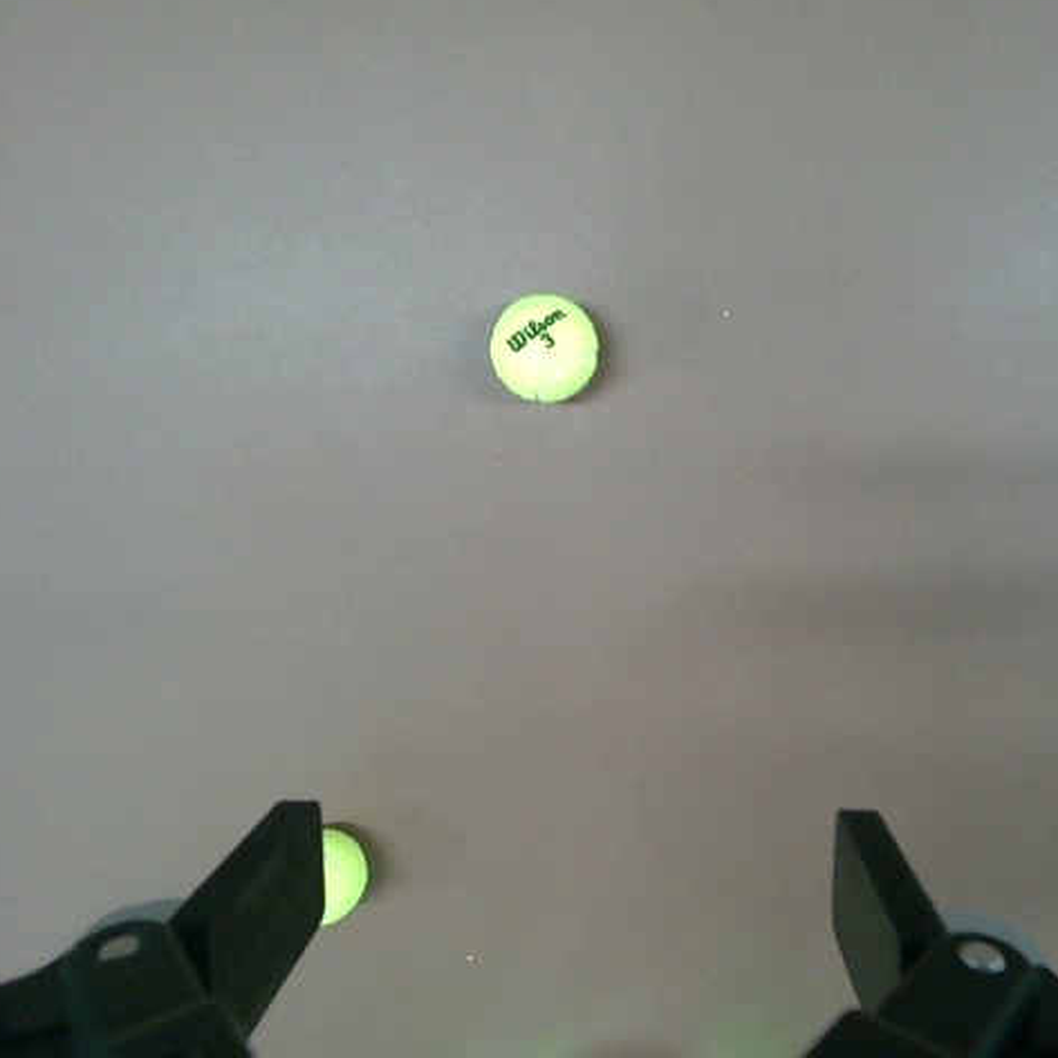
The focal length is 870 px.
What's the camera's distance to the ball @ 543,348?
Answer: 53.7cm.
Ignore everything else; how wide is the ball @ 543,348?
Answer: 7.0cm.
